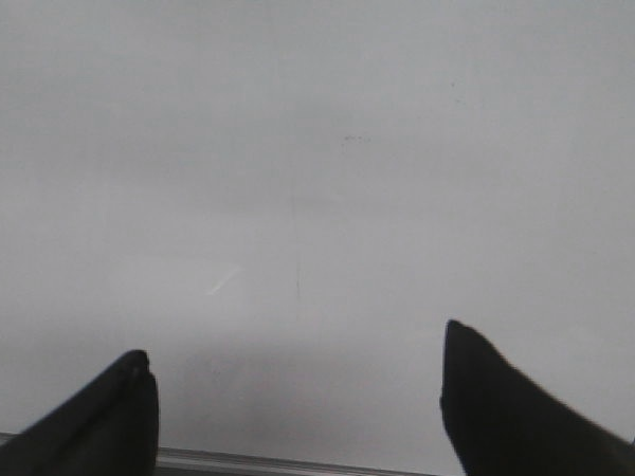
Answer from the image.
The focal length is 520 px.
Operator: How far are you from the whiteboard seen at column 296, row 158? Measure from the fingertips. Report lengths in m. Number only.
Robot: 0.176
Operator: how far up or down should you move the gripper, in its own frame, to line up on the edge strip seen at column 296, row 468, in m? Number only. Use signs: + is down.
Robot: +0.222
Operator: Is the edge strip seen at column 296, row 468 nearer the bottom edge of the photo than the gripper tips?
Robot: yes
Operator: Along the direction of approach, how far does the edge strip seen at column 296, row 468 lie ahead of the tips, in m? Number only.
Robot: 0.207
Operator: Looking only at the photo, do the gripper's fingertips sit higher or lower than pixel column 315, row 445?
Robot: higher
